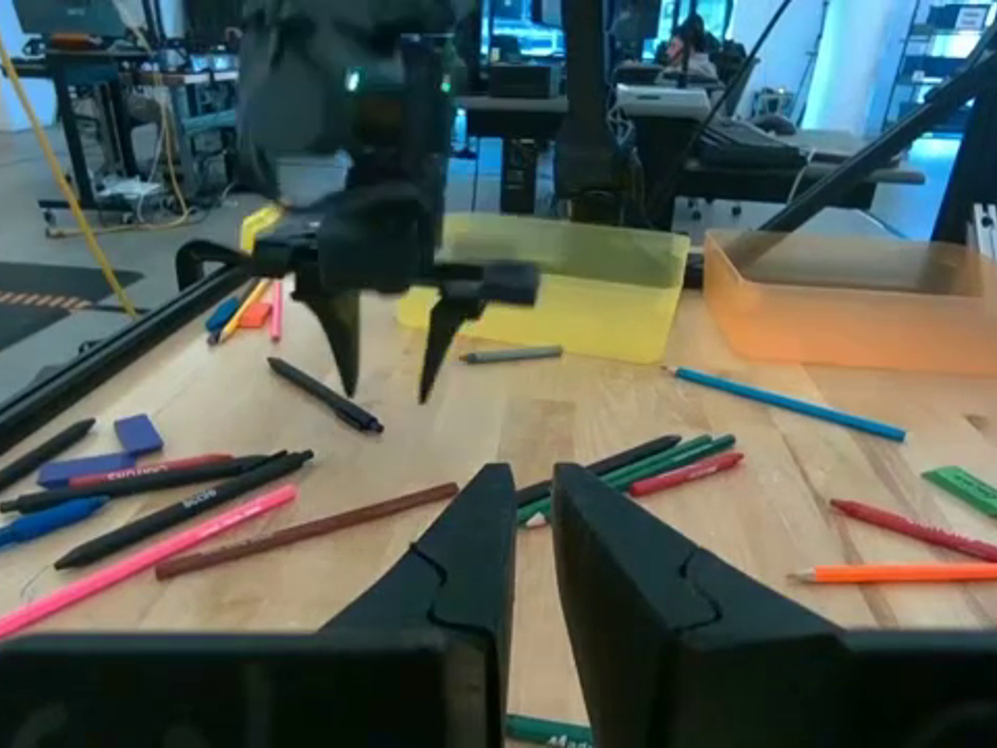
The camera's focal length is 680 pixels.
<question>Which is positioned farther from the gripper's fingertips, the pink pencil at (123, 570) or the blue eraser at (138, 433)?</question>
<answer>blue eraser</answer>
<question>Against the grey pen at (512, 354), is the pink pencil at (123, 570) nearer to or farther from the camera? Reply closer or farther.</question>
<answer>closer</answer>
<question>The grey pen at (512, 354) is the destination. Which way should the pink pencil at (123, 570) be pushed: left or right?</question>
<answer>right</answer>
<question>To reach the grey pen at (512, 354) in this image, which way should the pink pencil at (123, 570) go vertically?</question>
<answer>up</answer>
